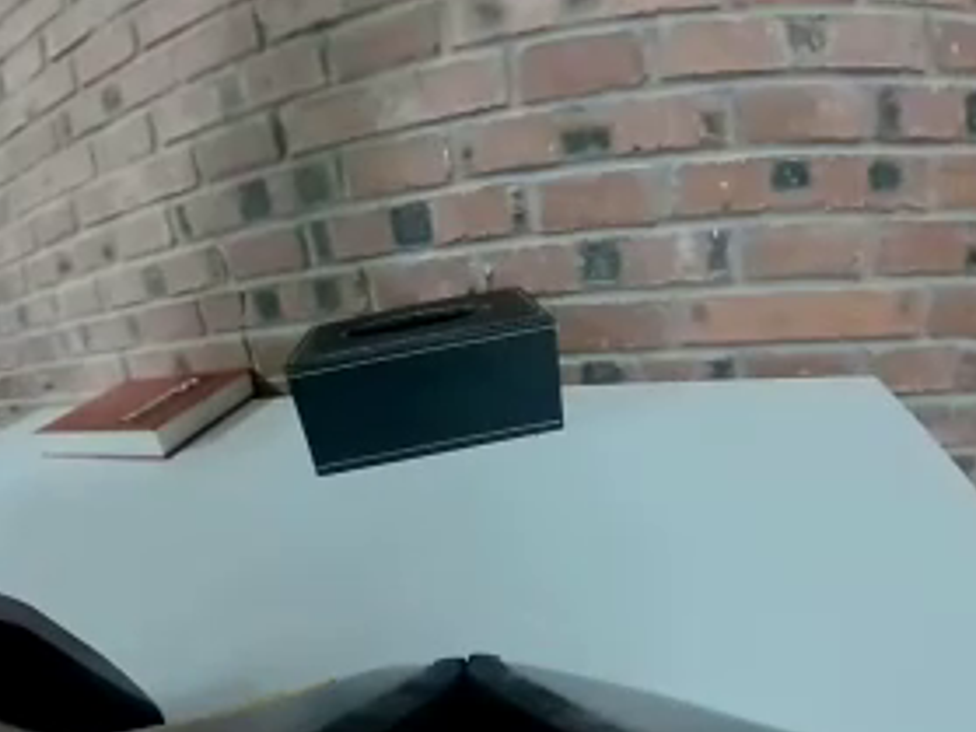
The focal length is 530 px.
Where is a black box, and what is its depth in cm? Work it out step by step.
Position in the image: (456, 373)
Endpoints: (297, 404), (557, 353)
Size in pixels = √((557 − 297)² + (404 − 353)²) = 265 px
True size ≈ 19.6 cm
Depth = focal length × true size ÷ size in pixels = 530 × 19.6 ÷ 265 = 39.2 cm
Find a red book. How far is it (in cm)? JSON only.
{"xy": [145, 418], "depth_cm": 51.4}
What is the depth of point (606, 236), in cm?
45.2
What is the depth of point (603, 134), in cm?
41.6
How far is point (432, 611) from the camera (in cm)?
26.0
